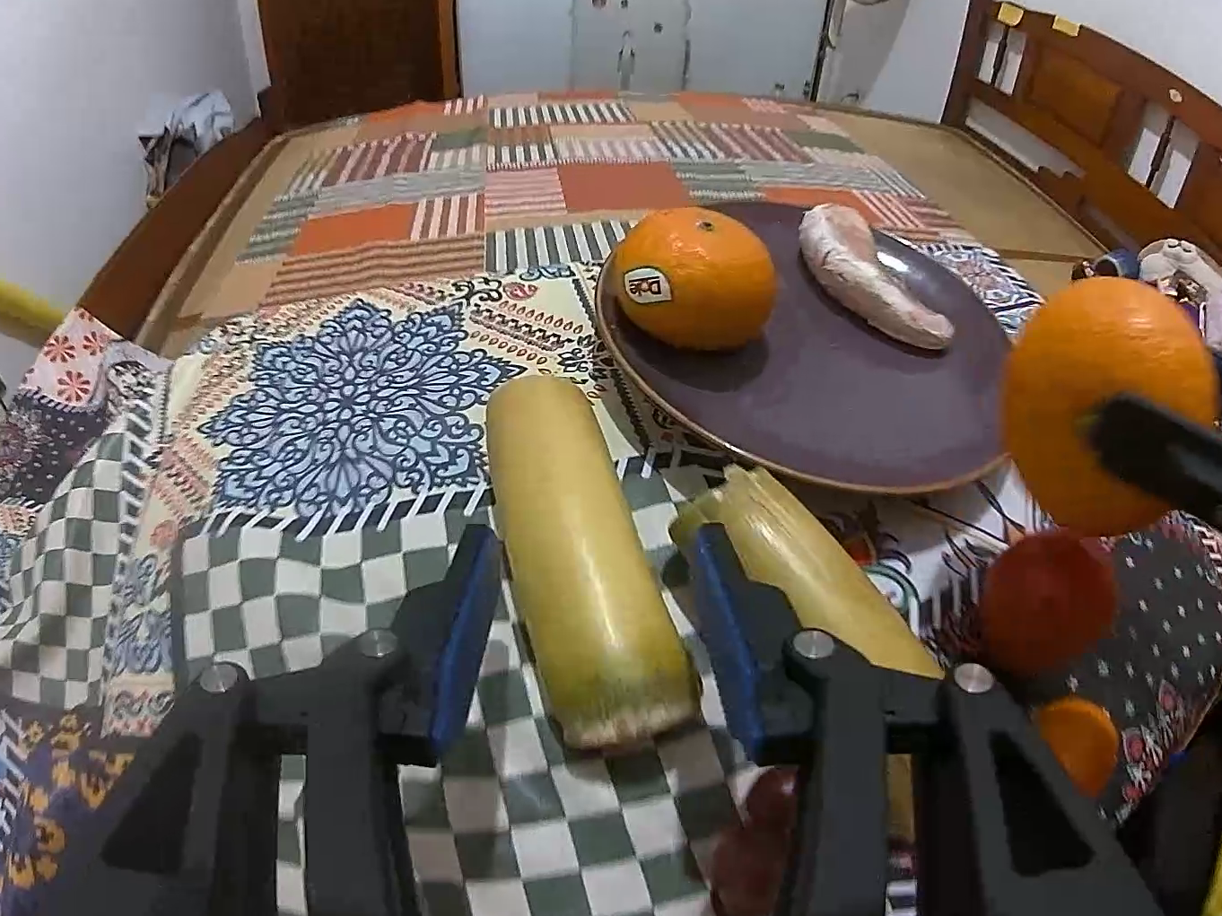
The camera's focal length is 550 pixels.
<question>In camera depth, does carrying the red tomato at (1043, 601) to the smaller orange at (699, 278) take it farther from the lens or closer to the lens?</question>
<answer>farther</answer>
<question>What should the robot do to move the red tomato at (1043, 601) to where the peeled pomelo segment at (868, 288) is? Give the distances along the camera's left/right, up/down and forward/back. (Unit: millimeters)</question>
<answer>left: 2; up: 105; forward: 115</answer>
<question>Could you check if the red tomato at (1043, 601) is to the left or right of the smaller orange at (699, 278) in this image?</question>
<answer>right</answer>
